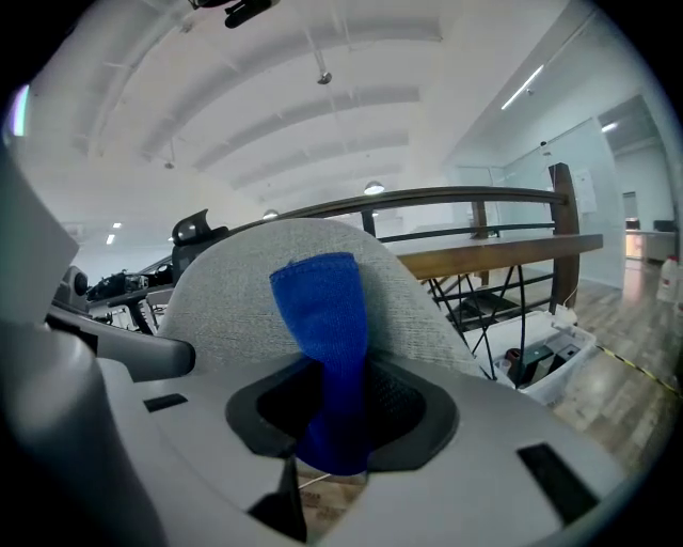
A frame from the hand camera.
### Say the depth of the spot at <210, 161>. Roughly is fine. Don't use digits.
two hundred eighty-four centimetres

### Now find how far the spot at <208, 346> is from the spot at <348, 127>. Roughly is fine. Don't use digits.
four hundred forty-one centimetres

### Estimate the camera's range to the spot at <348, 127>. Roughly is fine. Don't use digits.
two hundred ninety-seven centimetres

